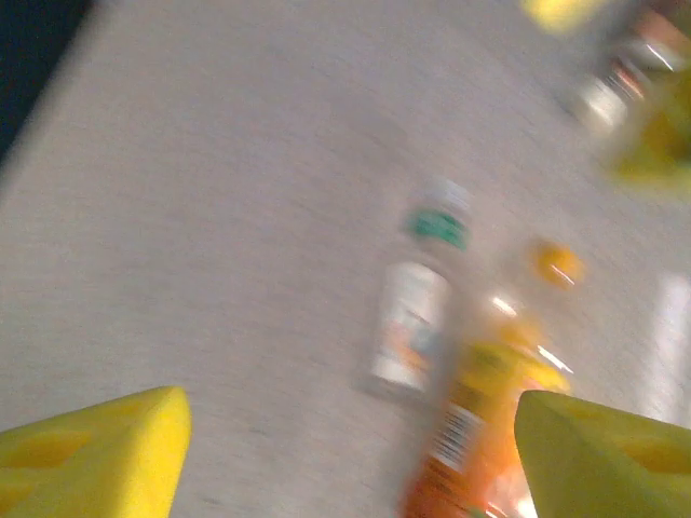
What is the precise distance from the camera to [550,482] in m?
0.079

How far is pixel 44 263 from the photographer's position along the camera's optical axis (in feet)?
1.442

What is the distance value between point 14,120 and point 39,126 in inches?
0.94

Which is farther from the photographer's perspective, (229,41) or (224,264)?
(229,41)

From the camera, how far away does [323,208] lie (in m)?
0.378

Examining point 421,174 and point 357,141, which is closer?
point 421,174

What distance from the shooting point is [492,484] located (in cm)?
23.4

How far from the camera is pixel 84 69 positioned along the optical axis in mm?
518

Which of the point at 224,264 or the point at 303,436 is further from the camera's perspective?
the point at 224,264

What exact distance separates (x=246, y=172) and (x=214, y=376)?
193mm

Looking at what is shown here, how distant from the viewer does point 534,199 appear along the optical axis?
0.334 metres

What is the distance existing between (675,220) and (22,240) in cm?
61.7

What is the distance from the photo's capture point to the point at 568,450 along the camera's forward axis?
2.87 inches

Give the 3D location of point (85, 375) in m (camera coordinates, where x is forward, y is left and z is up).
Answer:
(0.387, 0.242, -0.109)

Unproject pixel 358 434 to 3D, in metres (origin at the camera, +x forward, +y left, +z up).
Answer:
(0.315, -0.010, -0.132)

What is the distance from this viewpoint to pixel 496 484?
234 millimetres

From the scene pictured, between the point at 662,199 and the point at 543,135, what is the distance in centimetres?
10.0
